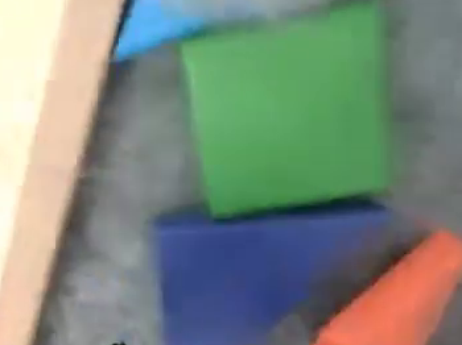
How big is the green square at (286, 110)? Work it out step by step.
Physical span ≈ 3.6 cm
Endpoints: (195, 125), (386, 94)
Span in pixels = √((386 − 195)² + (125 − 94)²) = 193 px
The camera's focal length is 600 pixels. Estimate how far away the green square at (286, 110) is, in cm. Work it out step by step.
Depth = focal length × physical span ÷ span in pixels = 600 × 3.6 ÷ 193 = 11.2 cm
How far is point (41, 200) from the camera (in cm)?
12.2
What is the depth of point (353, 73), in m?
0.11
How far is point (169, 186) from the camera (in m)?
0.13
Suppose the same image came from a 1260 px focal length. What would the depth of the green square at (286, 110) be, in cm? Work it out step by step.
Depth = focal length × physical span ÷ span in pixels = 1260 × 3.6 ÷ 193 = 23.5 cm
